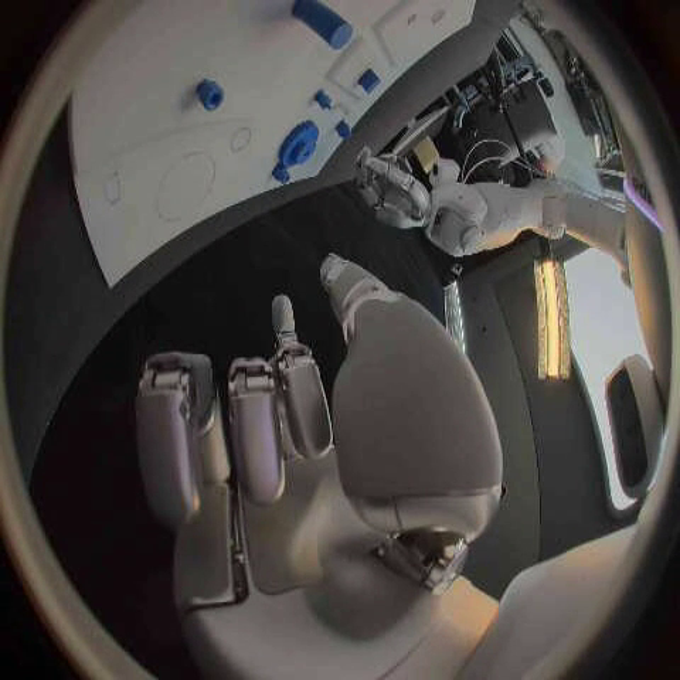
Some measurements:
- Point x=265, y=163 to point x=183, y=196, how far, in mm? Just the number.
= 115
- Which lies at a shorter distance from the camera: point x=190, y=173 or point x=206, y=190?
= point x=190, y=173
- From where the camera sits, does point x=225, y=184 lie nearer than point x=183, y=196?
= No.
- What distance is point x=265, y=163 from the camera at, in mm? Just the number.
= 196
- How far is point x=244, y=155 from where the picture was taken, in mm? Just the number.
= 152
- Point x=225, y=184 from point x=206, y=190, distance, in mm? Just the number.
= 29
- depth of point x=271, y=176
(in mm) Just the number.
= 232
